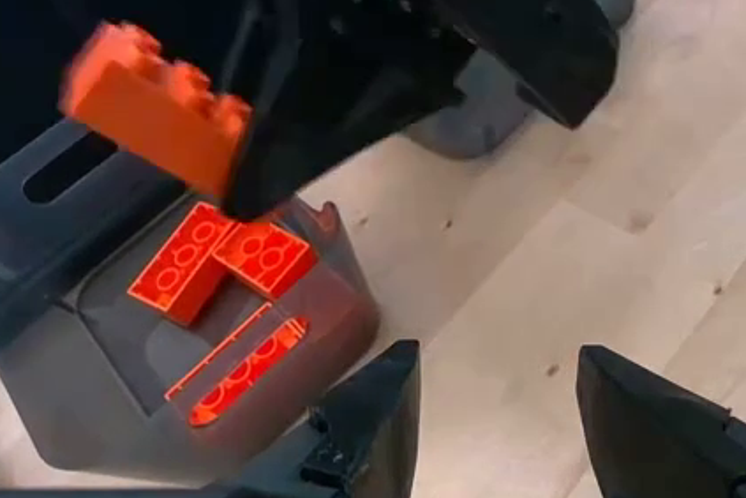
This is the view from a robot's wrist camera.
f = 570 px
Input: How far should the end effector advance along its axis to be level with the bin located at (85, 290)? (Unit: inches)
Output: Around 8.8in to go.
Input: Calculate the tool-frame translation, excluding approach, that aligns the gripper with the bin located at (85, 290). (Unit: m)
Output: It's 0.228m left and 0.068m down.
